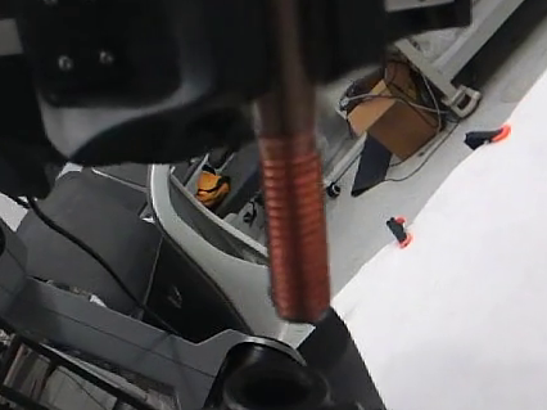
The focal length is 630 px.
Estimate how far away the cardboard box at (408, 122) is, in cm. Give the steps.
Real size ≈ 29.8 cm
Opposite edges: (371, 91), (428, 140)
Apparent size = sqrt((428 - 371)^2 + (140 - 91)^2) = 75 px
Distance = focal length * real size / apparent size = 630 * 29.8 / 75 = 250.3 cm
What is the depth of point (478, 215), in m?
0.65
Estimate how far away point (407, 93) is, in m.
2.37
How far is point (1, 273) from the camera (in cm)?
48.4
